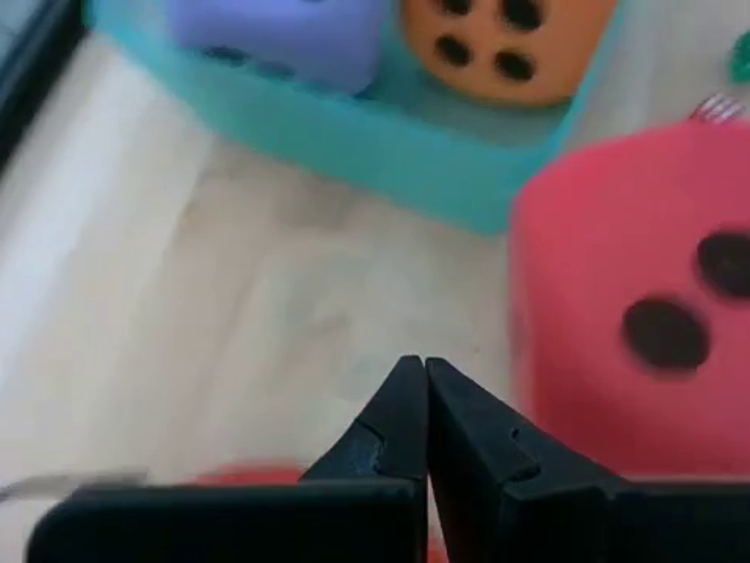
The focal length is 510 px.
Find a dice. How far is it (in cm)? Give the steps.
Location: (311, 39)
Opposite edges: (186, 46), (380, 46)
Apparent size = 380 - 186 = 194 px
Actual size ≈ 7.3 cm
Depth = focal length × actual size / apparent size = 510 × 7.3 / 194 = 19.2 cm
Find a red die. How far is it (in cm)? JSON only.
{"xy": [692, 229], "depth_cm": 10.6}
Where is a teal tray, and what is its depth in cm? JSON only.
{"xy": [442, 150], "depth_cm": 15.8}
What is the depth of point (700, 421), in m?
0.09
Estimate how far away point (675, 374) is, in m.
0.10
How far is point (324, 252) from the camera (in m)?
0.21
